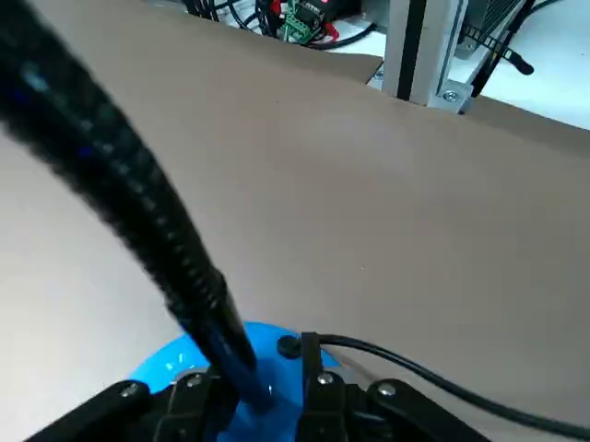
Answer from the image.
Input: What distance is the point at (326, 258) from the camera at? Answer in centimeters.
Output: Approximately 22 cm.
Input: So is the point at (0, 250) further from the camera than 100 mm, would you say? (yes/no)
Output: Yes.
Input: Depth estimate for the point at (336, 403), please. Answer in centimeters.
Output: Approximately 9 cm.
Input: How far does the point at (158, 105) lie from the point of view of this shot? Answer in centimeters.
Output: Approximately 32 cm.
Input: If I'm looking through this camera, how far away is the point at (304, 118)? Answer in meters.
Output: Approximately 0.29 m.
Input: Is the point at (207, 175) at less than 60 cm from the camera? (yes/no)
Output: Yes.
